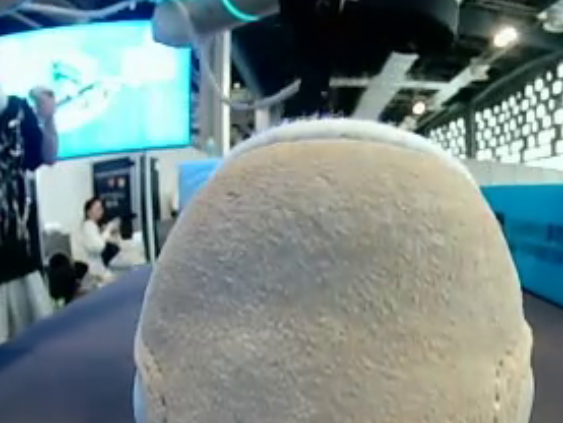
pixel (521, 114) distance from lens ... 6.57m
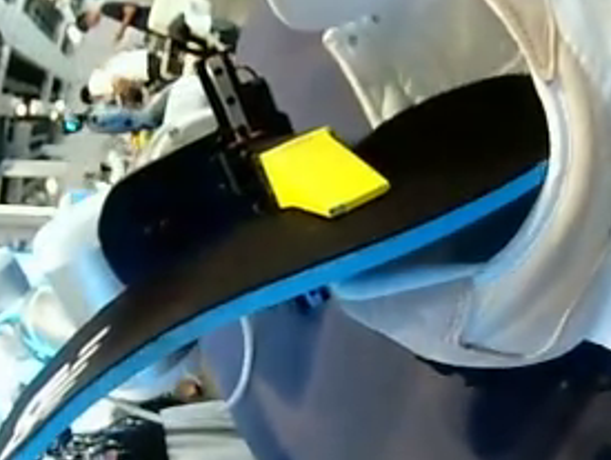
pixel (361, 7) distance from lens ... 0.17m
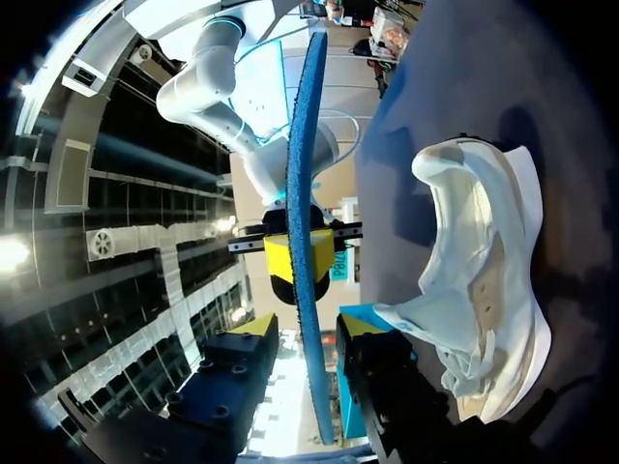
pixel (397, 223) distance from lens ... 0.48m
